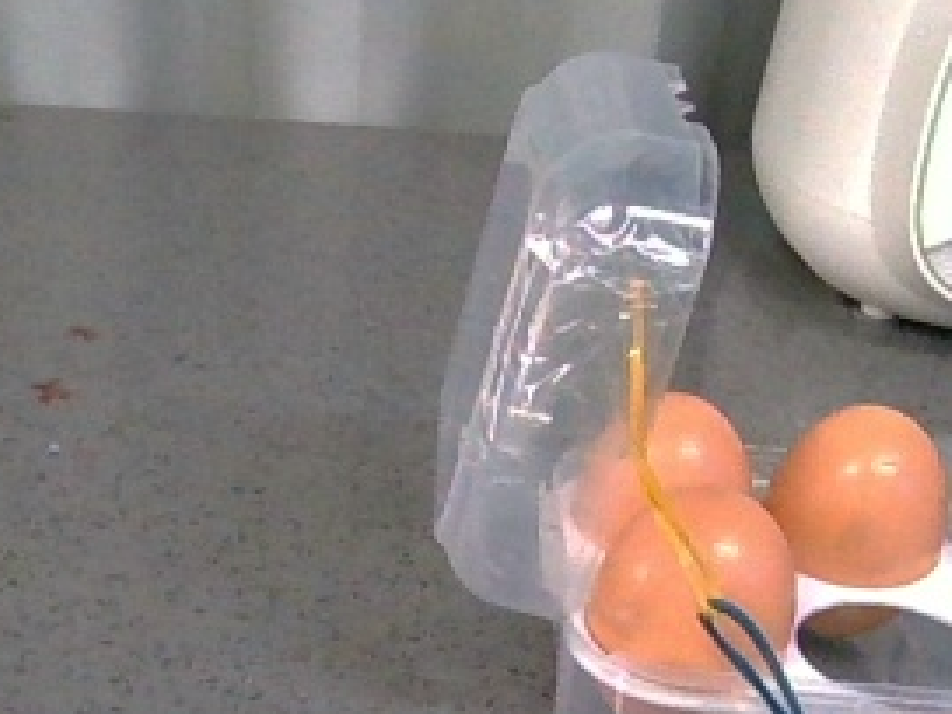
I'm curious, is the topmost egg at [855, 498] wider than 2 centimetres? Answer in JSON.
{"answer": true}
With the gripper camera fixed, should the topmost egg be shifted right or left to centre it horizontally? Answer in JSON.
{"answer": "left"}
